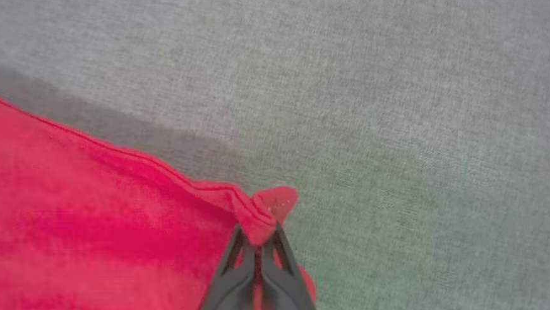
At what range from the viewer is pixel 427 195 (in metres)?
0.154

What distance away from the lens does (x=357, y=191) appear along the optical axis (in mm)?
155

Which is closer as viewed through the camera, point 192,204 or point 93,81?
point 192,204

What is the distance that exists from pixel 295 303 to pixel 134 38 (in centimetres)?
17.8

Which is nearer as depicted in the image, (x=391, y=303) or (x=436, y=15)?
(x=391, y=303)

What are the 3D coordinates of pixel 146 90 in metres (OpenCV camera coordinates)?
(-0.072, -0.036, 0.175)

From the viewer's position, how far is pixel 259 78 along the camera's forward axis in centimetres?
17.4

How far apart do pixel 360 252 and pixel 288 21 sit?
0.130 meters

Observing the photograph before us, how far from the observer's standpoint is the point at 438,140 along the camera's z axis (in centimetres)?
16.1

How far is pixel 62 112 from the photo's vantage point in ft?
0.569

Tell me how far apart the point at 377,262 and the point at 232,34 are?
14.4 centimetres

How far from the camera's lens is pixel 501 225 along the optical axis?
0.149 m

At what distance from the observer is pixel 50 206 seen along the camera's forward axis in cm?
14.2

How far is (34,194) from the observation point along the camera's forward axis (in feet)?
0.471

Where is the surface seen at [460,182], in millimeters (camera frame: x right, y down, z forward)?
(89, 14, 155)

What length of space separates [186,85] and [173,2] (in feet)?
0.180

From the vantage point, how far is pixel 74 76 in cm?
18.0

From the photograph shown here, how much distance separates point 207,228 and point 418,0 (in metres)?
0.168

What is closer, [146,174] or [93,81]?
[146,174]

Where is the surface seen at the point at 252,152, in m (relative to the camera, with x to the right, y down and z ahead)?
(-0.012, -0.001, 0.162)

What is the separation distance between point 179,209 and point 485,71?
0.557 ft
